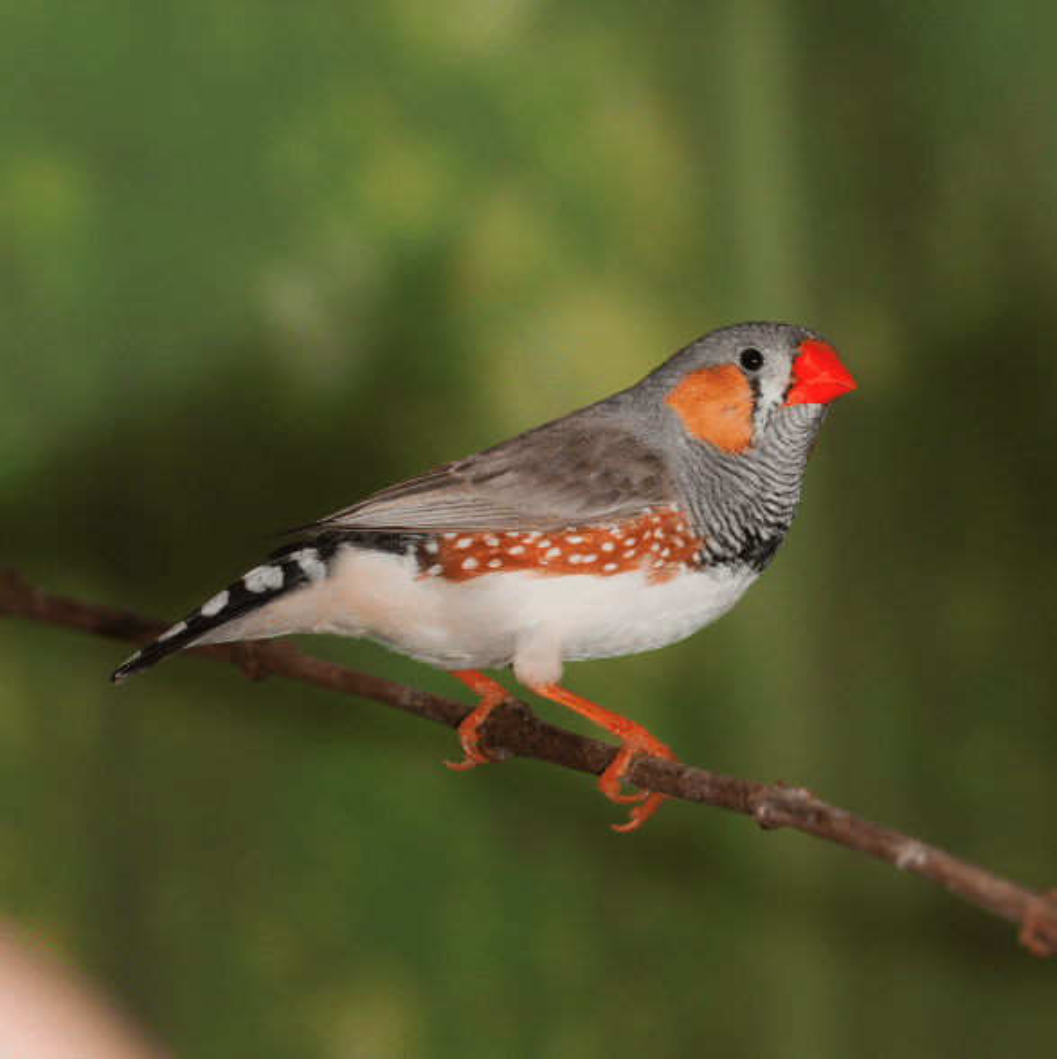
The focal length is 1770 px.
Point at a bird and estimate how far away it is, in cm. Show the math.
Pixel: (560, 539)
Edges: (112, 679), (852, 388)
Size in the image = √((852 − 112)² + (679 − 388)²) = 795 px
Real size ≈ 11.0 cm
Depth = focal length × real size / size in the image = 1770 × 11.0 / 795 = 24.5 cm
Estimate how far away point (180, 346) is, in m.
0.316
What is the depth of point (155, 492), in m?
0.314
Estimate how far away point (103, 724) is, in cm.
31.1
